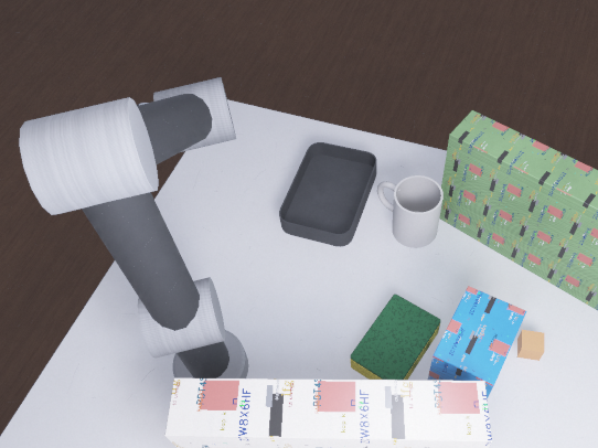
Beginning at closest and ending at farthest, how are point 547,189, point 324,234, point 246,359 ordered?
point 547,189, point 246,359, point 324,234

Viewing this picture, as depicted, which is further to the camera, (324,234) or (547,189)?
(324,234)

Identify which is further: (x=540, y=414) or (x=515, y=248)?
(x=515, y=248)

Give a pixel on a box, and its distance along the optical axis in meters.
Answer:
(547, 210), 0.772 meters

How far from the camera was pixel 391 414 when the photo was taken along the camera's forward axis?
0.594 m

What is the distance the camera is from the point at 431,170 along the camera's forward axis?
1.012 metres

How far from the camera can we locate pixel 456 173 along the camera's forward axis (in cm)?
84.9

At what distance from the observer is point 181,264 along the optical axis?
0.616m

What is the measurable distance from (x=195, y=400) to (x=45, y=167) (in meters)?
0.294

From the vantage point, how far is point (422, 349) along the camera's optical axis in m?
0.794

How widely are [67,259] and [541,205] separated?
1453mm

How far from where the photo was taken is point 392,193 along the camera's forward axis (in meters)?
0.993

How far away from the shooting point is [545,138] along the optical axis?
1902mm

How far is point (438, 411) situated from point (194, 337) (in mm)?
276

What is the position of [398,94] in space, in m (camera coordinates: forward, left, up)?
(2.073, -0.340, 0.441)

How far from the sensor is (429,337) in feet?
2.634

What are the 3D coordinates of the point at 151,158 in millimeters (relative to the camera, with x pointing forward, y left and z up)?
(513, 125, 55)

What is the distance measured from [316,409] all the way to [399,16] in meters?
1.995
